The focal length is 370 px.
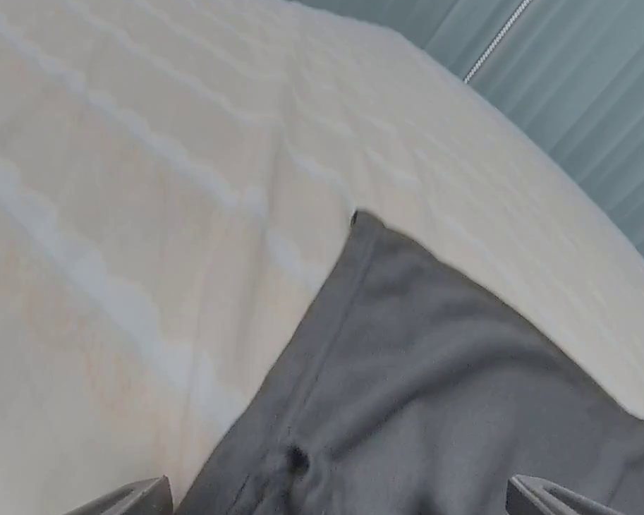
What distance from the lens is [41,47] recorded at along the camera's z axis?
0.20 m

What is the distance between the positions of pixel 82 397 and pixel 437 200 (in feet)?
0.92

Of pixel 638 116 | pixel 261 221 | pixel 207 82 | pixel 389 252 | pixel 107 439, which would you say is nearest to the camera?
pixel 107 439

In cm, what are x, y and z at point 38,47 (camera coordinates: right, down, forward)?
(-18.7, -14.5, 19.4)

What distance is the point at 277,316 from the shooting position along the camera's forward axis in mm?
144

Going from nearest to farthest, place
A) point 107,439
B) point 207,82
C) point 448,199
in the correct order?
point 107,439 < point 207,82 < point 448,199

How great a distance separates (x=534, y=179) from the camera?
61.5 centimetres

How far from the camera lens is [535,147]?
99.2 cm

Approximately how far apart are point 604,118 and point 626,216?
418 millimetres

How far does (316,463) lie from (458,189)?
0.31 m

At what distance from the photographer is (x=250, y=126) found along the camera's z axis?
9.14 inches

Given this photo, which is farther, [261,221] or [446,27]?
[446,27]

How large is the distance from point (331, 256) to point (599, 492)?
8.19 inches

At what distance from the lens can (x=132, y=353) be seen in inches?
4.18

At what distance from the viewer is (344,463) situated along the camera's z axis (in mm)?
107

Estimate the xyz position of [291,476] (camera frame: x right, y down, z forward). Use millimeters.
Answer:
(-10, 65, 98)

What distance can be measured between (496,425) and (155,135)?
0.733ft

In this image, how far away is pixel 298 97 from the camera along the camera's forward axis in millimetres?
305

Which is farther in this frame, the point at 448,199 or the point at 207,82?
the point at 448,199

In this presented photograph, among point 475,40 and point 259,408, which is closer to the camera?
point 259,408

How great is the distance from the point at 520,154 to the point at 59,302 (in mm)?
830

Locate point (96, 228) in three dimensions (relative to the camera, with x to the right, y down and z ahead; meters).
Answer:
(-0.087, -0.013, 0.130)

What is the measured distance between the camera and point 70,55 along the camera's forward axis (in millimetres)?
203
